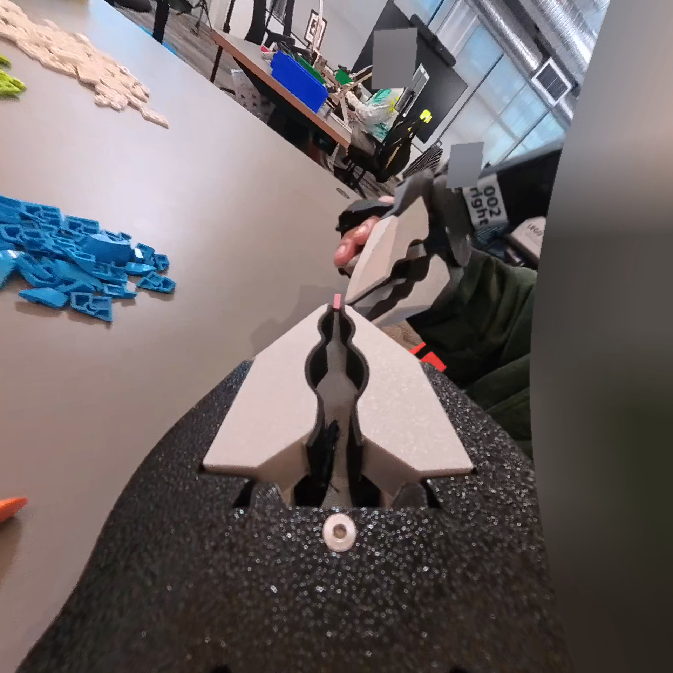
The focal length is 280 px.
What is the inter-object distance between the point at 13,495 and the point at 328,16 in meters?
6.231

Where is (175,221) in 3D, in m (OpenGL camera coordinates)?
(-0.133, 0.095, -0.233)

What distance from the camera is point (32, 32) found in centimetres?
27.0

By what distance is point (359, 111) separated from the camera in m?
2.475

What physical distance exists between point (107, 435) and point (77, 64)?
1.301 ft

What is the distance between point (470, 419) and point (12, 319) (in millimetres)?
192

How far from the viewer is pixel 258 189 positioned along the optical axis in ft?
1.205

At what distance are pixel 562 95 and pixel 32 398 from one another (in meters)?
6.975

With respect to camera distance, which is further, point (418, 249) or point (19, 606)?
point (418, 249)

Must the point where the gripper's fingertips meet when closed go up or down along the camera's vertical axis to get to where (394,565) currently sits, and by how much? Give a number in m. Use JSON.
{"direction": "down", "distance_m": 0.052}

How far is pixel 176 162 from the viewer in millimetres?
291

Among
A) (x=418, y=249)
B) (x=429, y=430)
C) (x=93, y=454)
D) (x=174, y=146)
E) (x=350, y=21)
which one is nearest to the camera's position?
(x=429, y=430)

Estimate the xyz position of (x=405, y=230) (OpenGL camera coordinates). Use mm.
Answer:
(43, 66, -176)

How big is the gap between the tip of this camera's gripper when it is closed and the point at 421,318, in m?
0.227

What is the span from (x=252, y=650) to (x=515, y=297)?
0.380 m

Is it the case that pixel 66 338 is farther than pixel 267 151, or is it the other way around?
pixel 267 151

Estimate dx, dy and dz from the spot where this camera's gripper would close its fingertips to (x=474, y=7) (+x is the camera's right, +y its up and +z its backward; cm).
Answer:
(205.9, 489.2, -406.4)

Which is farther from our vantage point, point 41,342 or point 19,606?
point 41,342

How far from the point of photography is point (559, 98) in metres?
4.568

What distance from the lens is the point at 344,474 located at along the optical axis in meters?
0.176

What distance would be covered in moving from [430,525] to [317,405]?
0.039 metres

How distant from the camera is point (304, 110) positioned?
141.1 centimetres

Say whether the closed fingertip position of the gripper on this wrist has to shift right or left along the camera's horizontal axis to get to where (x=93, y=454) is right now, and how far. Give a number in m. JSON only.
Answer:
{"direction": "left", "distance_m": 0.099}

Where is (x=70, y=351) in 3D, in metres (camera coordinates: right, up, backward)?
(-0.125, -0.007, -0.133)

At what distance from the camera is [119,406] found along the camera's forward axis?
0.428ft

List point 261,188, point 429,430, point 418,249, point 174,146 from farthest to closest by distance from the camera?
1. point 261,188
2. point 174,146
3. point 418,249
4. point 429,430

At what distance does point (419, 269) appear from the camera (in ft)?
0.664
